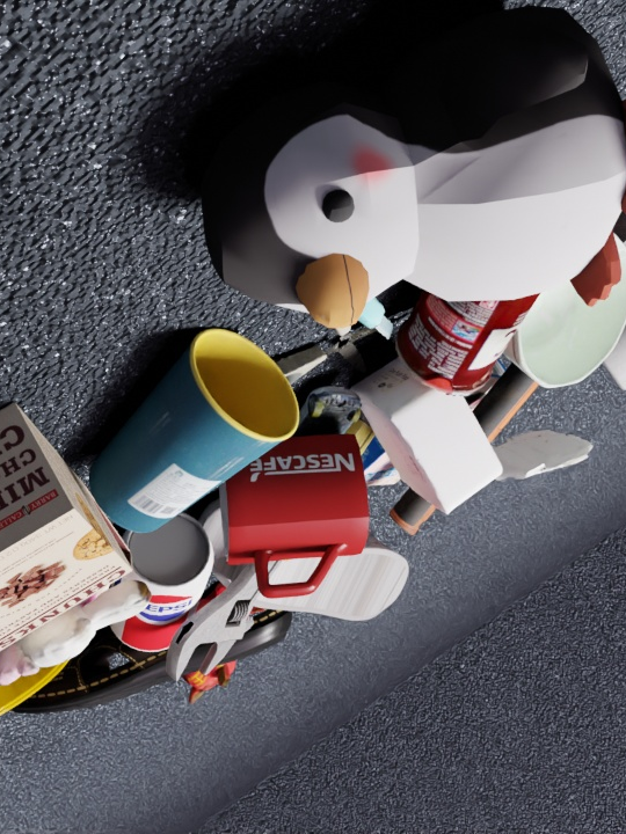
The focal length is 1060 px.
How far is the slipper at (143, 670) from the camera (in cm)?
93.8
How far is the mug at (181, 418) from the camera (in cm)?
63.2
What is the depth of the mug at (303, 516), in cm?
75.0
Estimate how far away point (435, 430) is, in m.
0.904
